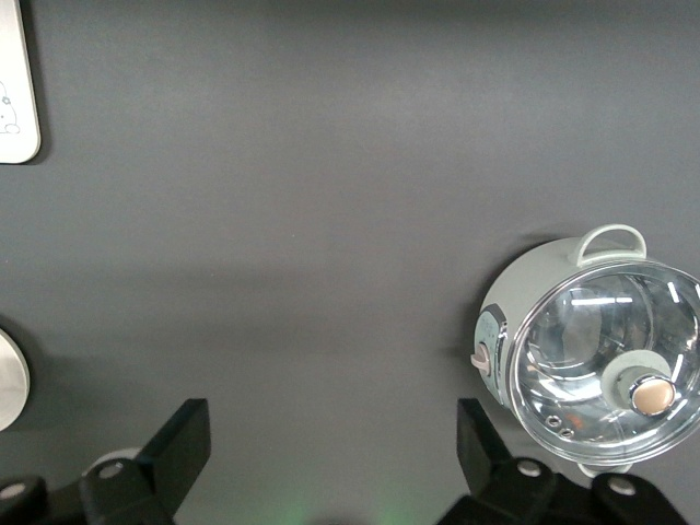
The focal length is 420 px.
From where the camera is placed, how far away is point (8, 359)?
1.934ft

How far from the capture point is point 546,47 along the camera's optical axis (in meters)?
0.50

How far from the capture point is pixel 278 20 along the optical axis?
494 mm

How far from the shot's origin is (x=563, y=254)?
1.577ft

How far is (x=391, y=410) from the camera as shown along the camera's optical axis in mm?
624

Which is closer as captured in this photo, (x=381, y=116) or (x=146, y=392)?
(x=381, y=116)

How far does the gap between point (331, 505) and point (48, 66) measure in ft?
2.38

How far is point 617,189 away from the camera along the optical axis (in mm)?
540

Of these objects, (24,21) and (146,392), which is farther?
(146,392)

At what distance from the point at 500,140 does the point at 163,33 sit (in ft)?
1.40

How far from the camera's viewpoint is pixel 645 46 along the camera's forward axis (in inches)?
19.57

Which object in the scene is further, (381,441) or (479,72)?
(381,441)

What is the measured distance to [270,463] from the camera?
648 mm

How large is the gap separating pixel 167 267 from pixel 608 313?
57.9cm

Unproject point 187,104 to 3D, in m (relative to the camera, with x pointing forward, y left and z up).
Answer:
(0.518, 0.203, 0.197)

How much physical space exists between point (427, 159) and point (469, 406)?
434 mm

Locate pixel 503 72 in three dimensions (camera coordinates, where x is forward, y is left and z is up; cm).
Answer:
(50.6, -18.2, 23.1)

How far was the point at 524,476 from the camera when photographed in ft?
0.33

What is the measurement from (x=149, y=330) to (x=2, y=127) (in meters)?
0.31

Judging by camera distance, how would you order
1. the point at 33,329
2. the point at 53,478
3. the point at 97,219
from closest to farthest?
the point at 97,219 → the point at 33,329 → the point at 53,478

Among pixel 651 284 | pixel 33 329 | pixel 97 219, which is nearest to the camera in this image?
pixel 651 284

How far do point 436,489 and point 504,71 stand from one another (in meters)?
0.61

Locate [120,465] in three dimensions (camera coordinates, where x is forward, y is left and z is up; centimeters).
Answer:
(11.1, 6.2, -5.4)
